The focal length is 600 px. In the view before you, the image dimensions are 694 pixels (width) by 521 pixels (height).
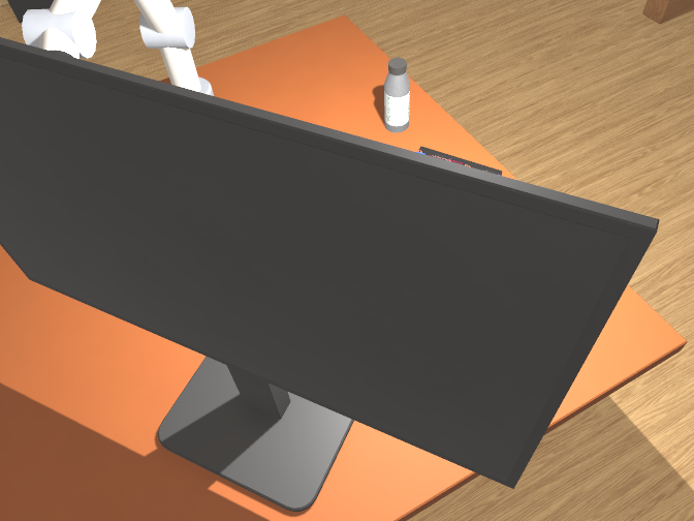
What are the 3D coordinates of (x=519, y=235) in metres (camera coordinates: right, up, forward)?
(0.086, 0.013, 0.299)

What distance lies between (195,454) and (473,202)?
562mm

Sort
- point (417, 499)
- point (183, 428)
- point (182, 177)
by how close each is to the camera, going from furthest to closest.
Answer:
point (183, 428), point (417, 499), point (182, 177)

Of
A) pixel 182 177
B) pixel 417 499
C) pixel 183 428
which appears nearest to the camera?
pixel 182 177

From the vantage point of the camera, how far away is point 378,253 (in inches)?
14.37

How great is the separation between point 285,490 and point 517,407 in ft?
1.19

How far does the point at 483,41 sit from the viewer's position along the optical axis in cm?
228.8

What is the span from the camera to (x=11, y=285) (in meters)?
0.91

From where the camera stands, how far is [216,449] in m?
0.73

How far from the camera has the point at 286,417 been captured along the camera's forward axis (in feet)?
2.46

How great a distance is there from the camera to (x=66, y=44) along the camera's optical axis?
2.653ft

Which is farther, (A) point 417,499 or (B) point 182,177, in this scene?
(A) point 417,499

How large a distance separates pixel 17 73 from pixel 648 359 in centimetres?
76.3

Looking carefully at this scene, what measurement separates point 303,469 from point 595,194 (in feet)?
4.64

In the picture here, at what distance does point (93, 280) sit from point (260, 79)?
2.225ft

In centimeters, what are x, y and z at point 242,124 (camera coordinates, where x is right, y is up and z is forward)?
(-5.8, 7.5, 33.0)

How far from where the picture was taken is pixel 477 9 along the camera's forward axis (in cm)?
242.2

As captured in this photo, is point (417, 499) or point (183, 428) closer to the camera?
point (417, 499)

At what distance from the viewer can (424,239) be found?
33.4cm

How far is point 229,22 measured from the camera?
2.47 meters

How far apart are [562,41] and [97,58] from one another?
5.897 feet

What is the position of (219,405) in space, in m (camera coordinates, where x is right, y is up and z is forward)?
(-0.162, -0.185, 0.763)
